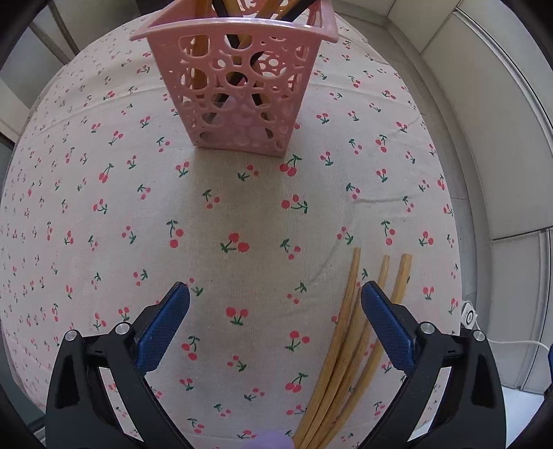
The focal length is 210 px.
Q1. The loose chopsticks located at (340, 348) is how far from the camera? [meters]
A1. Somewhere near 0.12 m.

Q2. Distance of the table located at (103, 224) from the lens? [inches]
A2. Roughly 5 in.

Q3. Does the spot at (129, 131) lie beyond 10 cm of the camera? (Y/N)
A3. Y.

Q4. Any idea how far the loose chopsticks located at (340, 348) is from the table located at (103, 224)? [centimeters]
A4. Roughly 19 cm.

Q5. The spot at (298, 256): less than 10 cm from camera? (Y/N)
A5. N.

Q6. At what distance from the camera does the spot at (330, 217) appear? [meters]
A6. 0.14 m from the camera.

